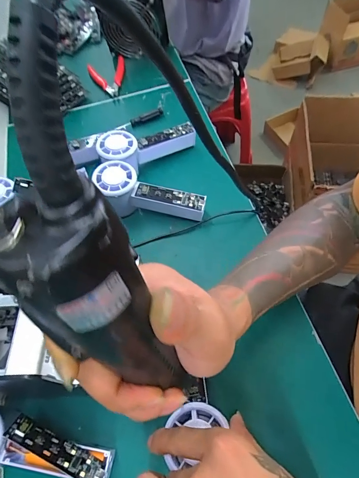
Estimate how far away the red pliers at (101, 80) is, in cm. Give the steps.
Edges: (117, 56), (117, 96)
True span across the view ~ 7.6 cm
Span in the image = 96 - 56 = 40 px
Focal length ~ 310 px
Depth = focal length * true span / span in the image = 310 * 7.6 / 40 = 58.9 cm
